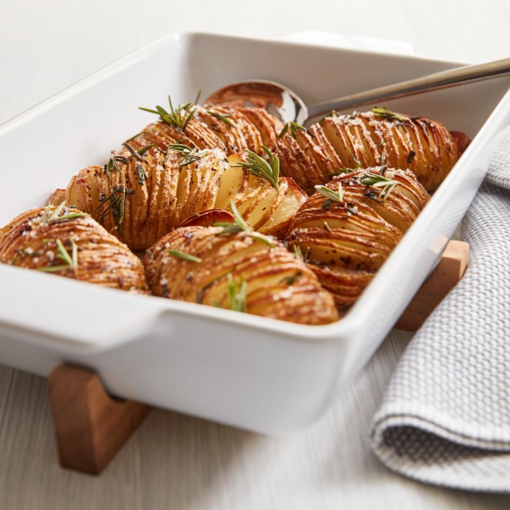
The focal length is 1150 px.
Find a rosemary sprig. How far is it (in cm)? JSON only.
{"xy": [240, 227], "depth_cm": 42.7}
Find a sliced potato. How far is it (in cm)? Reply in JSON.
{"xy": [179, 193], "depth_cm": 49.8}
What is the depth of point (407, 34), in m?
0.867
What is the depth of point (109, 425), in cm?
40.0
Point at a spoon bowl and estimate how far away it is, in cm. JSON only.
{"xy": [262, 99], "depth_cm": 63.4}
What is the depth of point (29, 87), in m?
0.722
